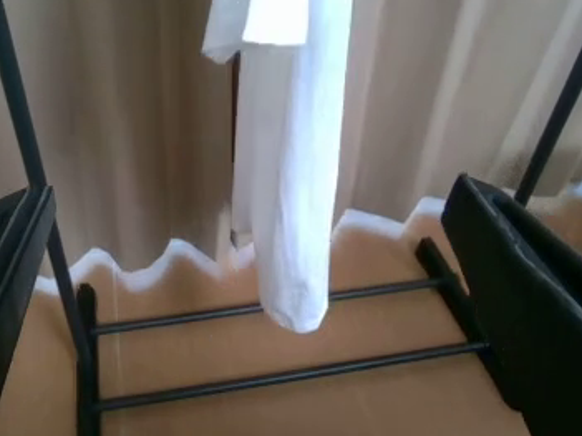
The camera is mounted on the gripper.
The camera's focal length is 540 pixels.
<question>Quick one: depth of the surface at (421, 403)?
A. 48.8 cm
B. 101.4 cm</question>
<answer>B</answer>
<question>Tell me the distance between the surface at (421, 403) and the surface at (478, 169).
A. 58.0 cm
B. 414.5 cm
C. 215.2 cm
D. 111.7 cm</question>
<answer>A</answer>
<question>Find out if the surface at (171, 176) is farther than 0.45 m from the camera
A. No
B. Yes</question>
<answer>B</answer>
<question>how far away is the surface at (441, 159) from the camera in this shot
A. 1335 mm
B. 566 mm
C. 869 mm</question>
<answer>A</answer>
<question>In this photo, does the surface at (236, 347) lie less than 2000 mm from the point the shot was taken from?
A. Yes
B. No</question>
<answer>A</answer>
